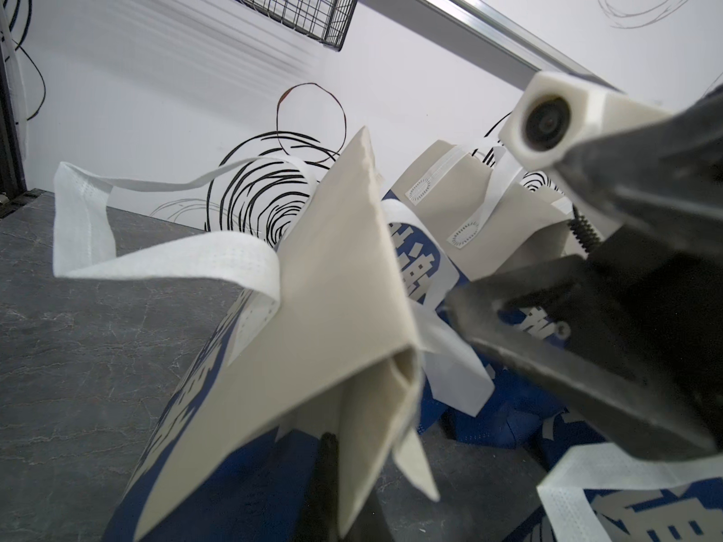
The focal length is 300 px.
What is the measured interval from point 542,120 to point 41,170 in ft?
2.124

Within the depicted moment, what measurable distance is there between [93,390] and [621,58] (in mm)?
861

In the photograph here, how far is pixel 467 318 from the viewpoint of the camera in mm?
91

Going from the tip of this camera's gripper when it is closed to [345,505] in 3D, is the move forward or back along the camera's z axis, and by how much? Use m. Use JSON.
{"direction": "back", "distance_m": 0.030}

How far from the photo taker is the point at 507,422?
37.5 cm

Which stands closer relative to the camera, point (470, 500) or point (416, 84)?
point (470, 500)

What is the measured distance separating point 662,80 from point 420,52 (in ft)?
1.504

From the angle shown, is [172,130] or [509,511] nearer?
[509,511]

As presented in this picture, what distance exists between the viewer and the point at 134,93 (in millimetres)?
420

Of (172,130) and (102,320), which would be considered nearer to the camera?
(102,320)

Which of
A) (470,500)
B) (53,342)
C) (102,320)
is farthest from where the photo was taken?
(470,500)

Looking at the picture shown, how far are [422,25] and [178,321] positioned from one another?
1.698ft

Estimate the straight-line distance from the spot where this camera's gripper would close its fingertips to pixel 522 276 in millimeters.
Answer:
84

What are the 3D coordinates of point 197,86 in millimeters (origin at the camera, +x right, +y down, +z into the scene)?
(-247, -258, 436)

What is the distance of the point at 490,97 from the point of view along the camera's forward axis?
550 millimetres

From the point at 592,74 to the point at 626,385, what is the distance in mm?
612

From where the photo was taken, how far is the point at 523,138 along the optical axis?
0.152 m

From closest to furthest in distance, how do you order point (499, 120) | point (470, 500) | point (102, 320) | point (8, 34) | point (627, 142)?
point (627, 142), point (102, 320), point (470, 500), point (8, 34), point (499, 120)

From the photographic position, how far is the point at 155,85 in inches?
16.59

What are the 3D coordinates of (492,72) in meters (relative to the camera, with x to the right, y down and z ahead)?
(0.215, -0.309, 0.525)

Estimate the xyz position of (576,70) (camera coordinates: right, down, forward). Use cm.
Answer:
(33.5, -29.5, 50.9)

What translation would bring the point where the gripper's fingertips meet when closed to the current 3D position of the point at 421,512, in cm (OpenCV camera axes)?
(6.4, 16.5, 19.8)

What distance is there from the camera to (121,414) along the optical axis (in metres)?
0.243

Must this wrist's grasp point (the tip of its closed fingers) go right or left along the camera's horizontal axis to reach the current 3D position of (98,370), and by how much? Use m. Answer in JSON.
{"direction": "left", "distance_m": 0.237}

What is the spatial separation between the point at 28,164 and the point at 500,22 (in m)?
0.725

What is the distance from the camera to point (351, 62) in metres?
0.471

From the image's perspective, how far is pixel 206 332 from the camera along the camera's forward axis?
1.127ft
